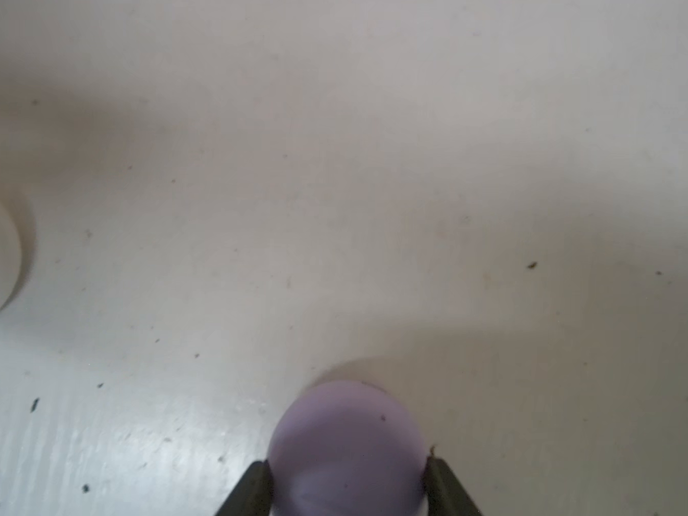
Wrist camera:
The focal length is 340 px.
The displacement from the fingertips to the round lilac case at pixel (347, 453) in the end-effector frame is 1 millimeter to the right, 6 millimeters up and 3 millimeters forward.
